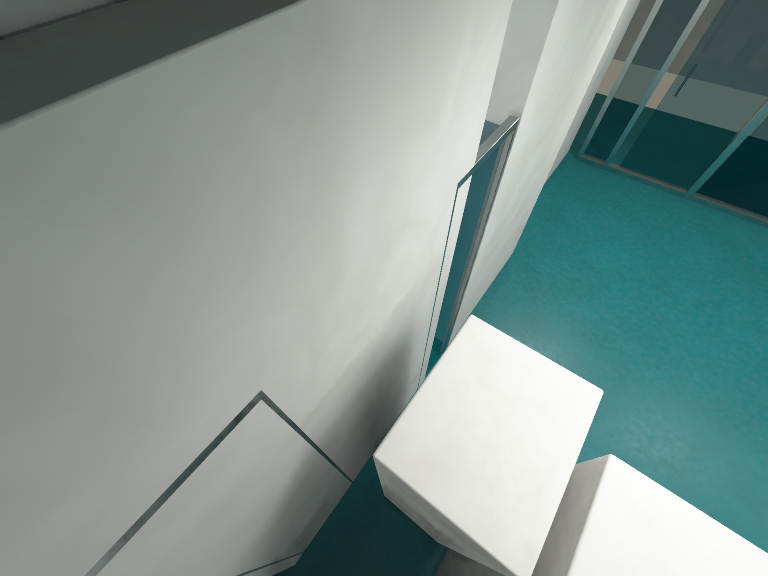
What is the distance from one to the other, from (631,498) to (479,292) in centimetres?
223.5

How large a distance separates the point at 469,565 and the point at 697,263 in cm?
412.7

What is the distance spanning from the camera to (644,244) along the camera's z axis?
4017 mm

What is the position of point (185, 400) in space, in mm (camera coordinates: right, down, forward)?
(-332, 188, 569)

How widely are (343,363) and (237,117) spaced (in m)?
0.837

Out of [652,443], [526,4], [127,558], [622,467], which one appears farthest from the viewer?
[652,443]

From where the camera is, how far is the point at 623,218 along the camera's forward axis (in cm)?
426.2

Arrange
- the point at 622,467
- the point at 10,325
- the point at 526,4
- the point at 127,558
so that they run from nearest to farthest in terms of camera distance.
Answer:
the point at 10,325 → the point at 127,558 → the point at 622,467 → the point at 526,4

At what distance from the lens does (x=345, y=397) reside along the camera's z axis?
1.314 metres

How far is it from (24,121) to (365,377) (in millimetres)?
1263

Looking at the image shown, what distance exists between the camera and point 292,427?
1021 millimetres

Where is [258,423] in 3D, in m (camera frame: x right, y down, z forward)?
(-0.305, 0.330, 0.827)

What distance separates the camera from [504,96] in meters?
1.361

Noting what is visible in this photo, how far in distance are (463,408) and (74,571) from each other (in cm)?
94.2

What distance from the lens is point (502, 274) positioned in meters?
3.808

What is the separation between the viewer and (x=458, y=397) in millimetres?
1122

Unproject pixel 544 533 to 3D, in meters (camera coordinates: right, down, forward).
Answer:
(0.432, 0.660, 0.914)

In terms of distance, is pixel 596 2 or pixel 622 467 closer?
pixel 622 467

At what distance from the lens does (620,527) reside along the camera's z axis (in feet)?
3.013

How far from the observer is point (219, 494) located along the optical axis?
33.32 inches

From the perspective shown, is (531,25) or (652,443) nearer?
(531,25)

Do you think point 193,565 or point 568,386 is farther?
point 568,386

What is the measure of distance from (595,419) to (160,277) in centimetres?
345.9
